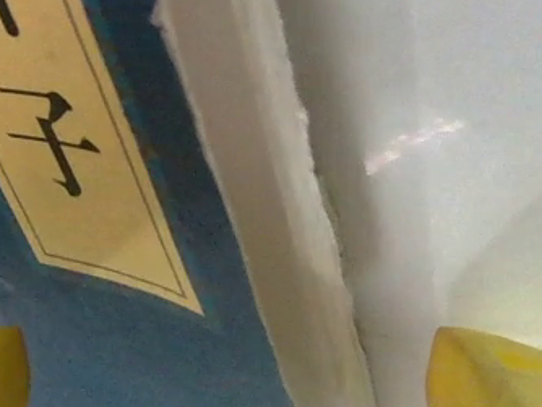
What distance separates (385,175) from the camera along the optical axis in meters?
0.082

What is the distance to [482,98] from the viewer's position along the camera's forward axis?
7.1 centimetres

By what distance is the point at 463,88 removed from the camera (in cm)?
7.1

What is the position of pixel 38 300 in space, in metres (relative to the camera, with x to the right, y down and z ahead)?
(-0.039, 0.016, 0.105)

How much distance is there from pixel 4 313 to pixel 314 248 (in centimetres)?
6.6

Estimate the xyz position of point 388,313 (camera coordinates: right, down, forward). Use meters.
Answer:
(0.017, 0.016, 0.098)

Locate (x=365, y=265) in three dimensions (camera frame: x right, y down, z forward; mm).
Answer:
(13, 9, 94)

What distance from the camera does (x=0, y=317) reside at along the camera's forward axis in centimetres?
11.4

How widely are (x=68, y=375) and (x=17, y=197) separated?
0.152 feet

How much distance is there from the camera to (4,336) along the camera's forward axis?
0.286ft

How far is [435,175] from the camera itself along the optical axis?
8.0 centimetres

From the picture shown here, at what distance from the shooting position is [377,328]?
0.334 feet

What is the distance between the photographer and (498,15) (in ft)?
0.212

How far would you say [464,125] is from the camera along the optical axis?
0.244 feet

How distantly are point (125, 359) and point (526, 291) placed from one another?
0.204 feet
